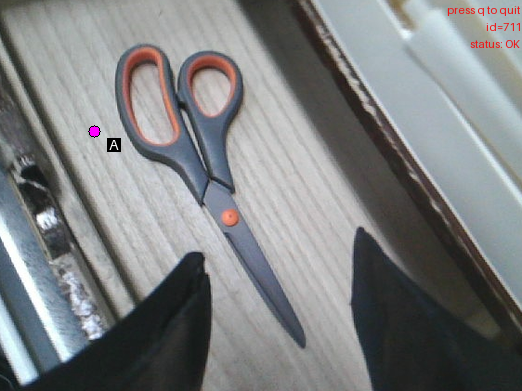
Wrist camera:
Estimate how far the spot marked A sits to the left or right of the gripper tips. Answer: 108 millimeters to the left
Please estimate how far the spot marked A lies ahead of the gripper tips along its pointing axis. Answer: Around 152 millimeters
